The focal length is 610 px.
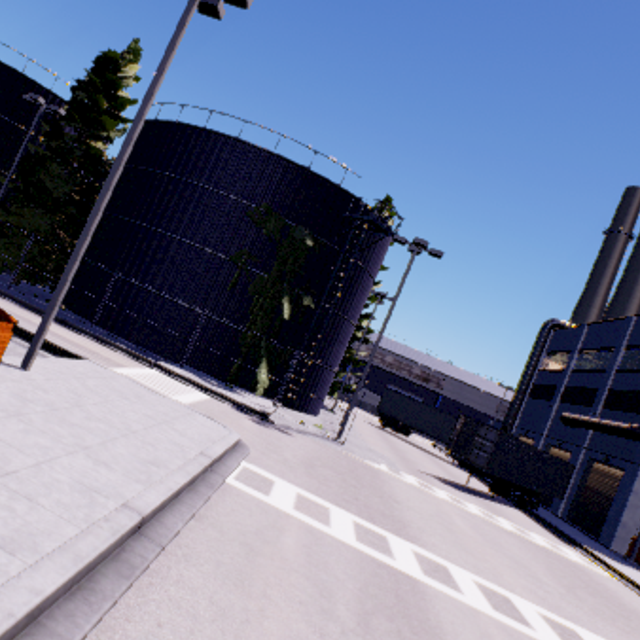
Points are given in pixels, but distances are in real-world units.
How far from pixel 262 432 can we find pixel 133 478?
12910mm

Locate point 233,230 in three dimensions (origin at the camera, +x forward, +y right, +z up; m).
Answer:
(31.29, -4.70, 4.78)

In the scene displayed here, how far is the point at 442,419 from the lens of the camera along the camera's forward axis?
2201 inches

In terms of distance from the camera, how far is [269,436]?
21891 mm

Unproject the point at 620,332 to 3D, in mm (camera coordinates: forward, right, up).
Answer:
(49384, 21248, -600)

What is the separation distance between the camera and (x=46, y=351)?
17929 mm

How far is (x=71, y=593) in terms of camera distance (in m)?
5.62

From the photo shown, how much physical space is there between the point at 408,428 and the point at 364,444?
25.3m

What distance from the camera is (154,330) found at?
30.7 m

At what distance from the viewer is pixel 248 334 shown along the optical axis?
31794 mm

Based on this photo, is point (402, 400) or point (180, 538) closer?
point (180, 538)

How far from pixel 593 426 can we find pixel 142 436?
3837cm

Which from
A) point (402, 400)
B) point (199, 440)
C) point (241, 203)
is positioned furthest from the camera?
point (402, 400)

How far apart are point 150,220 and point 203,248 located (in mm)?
3588

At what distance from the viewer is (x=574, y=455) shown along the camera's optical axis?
47882 millimetres

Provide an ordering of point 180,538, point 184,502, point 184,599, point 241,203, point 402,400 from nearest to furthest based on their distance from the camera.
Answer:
point 184,599 → point 180,538 → point 184,502 → point 241,203 → point 402,400

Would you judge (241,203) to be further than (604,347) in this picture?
No

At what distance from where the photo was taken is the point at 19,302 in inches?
1013

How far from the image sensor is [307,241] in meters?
32.0

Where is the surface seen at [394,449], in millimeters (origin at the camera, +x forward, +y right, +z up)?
(41674, 4371, -8240)

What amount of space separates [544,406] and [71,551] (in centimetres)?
5659

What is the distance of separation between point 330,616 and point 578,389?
48069 mm
